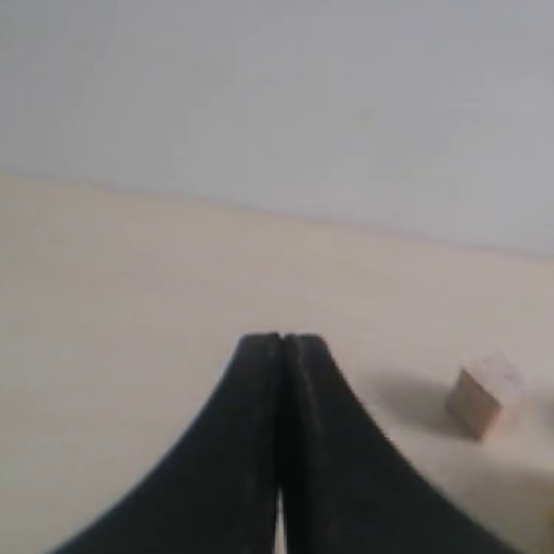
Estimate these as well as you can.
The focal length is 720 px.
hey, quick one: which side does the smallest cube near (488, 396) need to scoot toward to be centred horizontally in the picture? left
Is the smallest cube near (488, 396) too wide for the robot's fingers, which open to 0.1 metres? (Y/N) N
